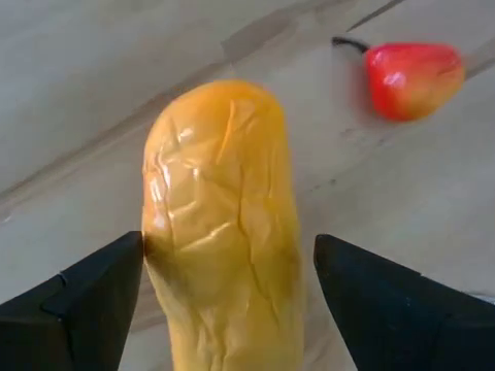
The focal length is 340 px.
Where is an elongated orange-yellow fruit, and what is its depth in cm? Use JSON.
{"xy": [222, 223], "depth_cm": 9.7}
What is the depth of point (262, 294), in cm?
10.0
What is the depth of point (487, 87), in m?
0.14
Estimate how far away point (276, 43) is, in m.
0.14
